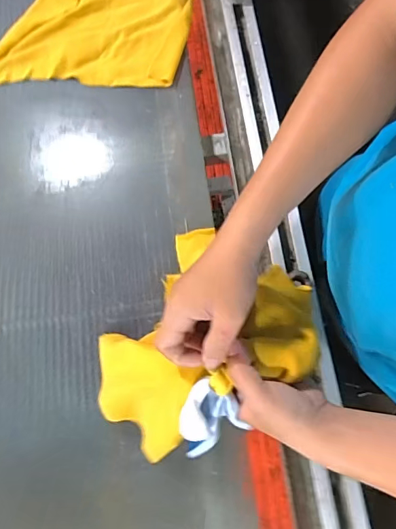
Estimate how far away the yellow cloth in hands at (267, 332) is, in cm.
47.6
